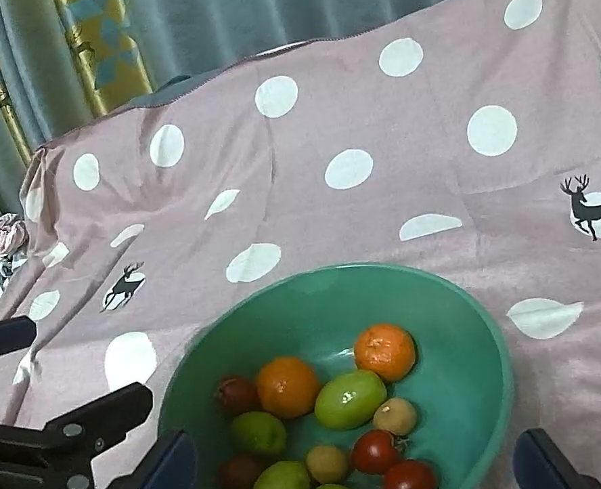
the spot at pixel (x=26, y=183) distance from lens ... 28.6 in
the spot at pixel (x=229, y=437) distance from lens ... 10.4 in
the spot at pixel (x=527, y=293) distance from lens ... 12.5 in
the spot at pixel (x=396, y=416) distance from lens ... 9.3 in
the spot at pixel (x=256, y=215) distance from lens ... 22.2 in
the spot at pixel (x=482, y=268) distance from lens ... 13.9 in
